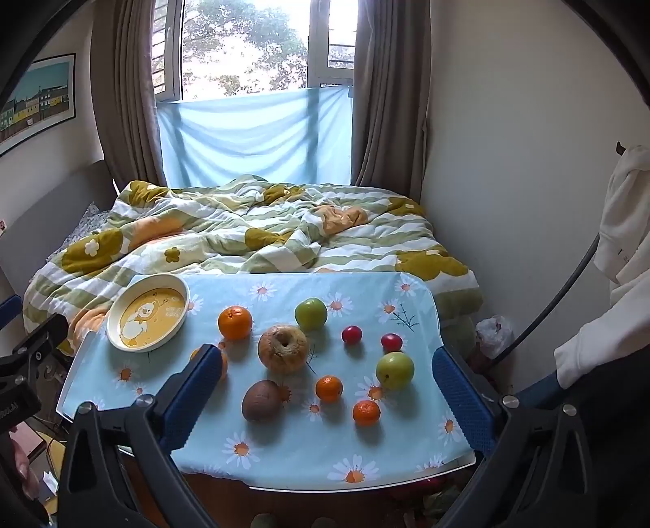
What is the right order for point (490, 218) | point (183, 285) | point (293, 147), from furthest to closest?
point (293, 147), point (490, 218), point (183, 285)

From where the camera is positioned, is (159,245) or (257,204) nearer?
(159,245)

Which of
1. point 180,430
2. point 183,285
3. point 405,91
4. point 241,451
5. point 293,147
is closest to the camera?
point 180,430

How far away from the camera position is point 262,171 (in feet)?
5.030

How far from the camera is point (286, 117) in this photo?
4.347 ft

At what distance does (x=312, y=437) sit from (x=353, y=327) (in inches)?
7.18

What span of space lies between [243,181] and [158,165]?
25.77 inches

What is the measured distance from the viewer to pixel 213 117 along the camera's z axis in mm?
1252

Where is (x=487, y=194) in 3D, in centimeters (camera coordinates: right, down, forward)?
(63.2, -32.5, 78.7)

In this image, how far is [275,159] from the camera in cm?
149.4

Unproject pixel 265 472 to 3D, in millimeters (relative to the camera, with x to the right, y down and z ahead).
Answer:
(-75, 243, 232)

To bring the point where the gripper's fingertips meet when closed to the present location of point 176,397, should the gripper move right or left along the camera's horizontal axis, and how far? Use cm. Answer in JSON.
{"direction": "left", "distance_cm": 5.4}

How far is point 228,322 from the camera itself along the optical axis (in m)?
0.367

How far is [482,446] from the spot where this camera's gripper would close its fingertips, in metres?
0.091

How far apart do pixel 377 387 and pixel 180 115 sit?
1.834 metres

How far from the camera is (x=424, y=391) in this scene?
32.6cm

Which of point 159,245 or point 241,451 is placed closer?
point 241,451

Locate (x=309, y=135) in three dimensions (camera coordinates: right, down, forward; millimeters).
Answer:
(-105, -918, 1419)

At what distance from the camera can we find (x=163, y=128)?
3.952 feet

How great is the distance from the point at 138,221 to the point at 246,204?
0.545 meters

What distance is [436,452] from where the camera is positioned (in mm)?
248

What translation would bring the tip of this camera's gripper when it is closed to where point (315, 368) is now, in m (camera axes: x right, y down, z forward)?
(-0.016, 0.102, 0.230)

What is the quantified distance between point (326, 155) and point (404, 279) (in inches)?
51.15

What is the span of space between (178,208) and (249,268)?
0.554 metres

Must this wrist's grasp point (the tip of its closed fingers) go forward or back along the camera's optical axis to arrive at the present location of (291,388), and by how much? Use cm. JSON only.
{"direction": "forward", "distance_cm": 20.3}

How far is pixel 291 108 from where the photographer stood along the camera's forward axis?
1291 mm

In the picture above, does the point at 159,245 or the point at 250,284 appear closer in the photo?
the point at 250,284
